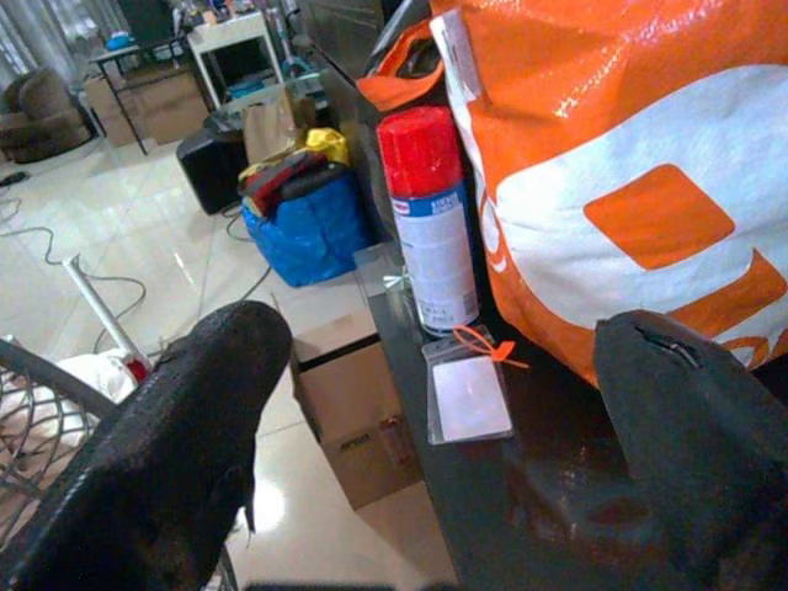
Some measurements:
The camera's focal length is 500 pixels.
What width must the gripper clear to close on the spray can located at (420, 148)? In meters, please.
0.056 m

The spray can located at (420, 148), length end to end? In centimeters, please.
18.7 cm

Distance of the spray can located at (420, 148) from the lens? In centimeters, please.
35.1 cm

